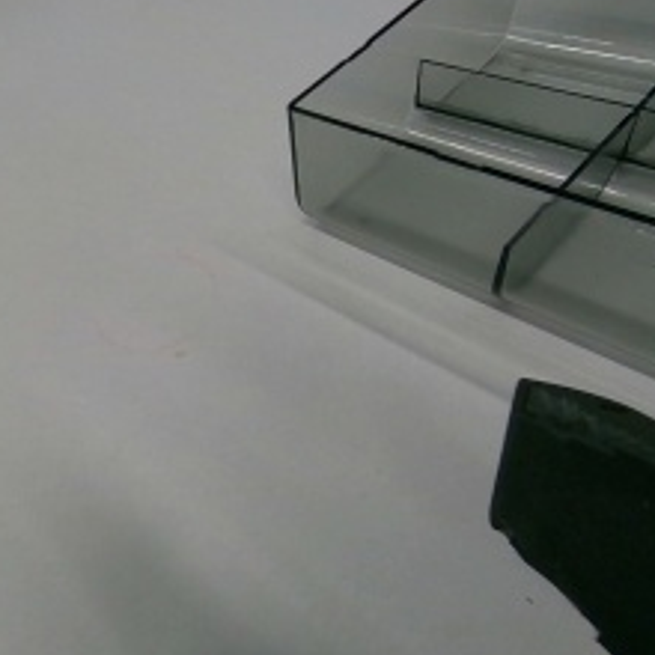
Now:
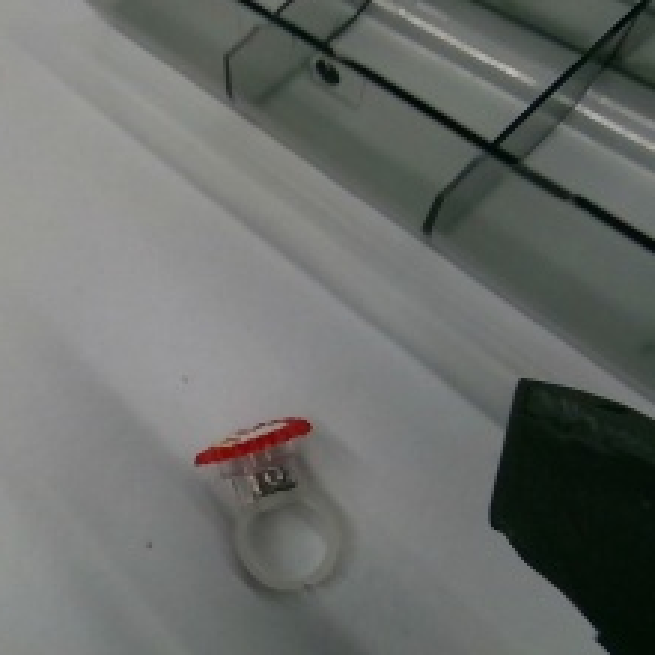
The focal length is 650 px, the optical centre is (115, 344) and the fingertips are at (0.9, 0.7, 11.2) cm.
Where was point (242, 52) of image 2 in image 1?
[526, 235]
